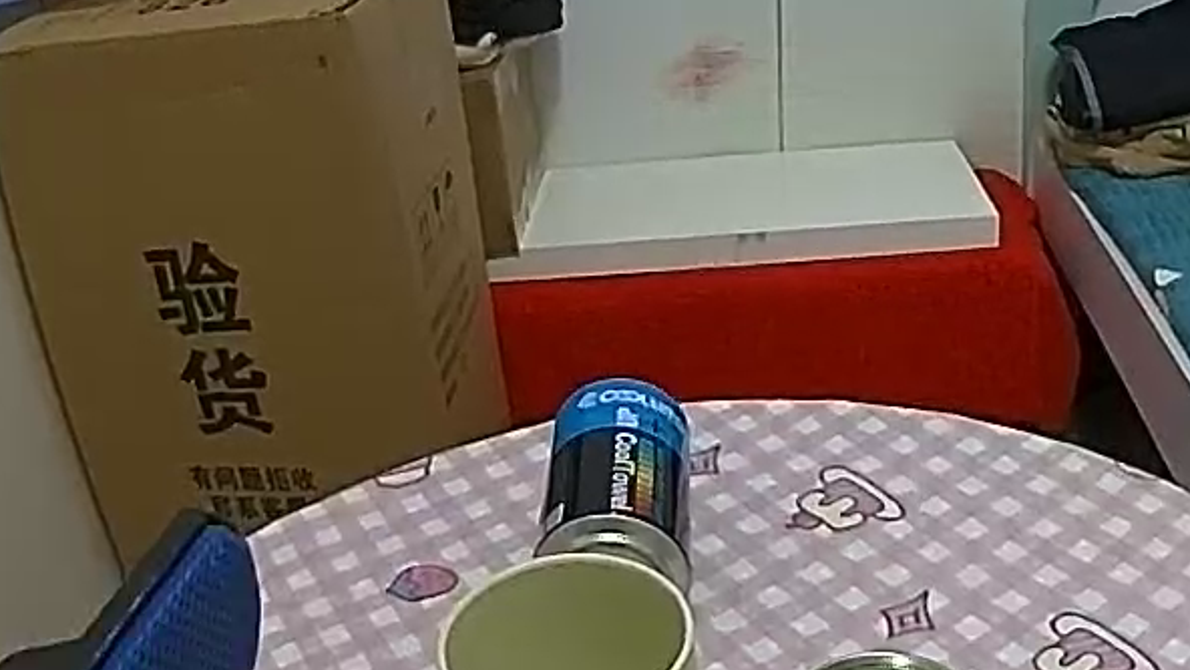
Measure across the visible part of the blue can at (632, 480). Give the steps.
Actual span ≈ 5.8 cm
Endpoints: (550, 469), (685, 488)
Apparent span = √((685 − 550)² + (488 − 469)²) = 136 px
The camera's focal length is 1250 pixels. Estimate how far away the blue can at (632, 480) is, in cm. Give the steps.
Depth = focal length × actual span ÷ apparent span = 1250 × 5.8 ÷ 136 = 53.3 cm
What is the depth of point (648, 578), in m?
0.377
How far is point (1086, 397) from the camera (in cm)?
167.9
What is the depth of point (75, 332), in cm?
118.4
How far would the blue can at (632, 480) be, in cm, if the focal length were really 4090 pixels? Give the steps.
Depth = focal length × actual span ÷ apparent span = 4090 × 5.8 ÷ 136 = 174.4 cm
